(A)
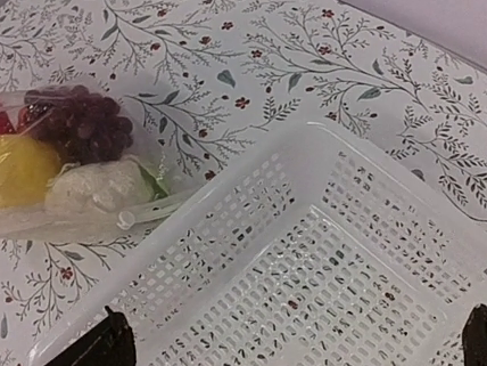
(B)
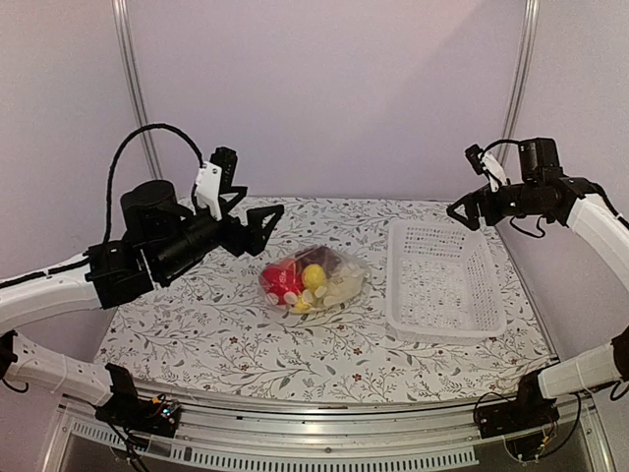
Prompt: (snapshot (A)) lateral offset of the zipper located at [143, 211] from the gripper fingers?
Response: Left 13.9 cm.

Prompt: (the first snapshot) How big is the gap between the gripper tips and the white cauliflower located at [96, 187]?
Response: ~28.0 cm.

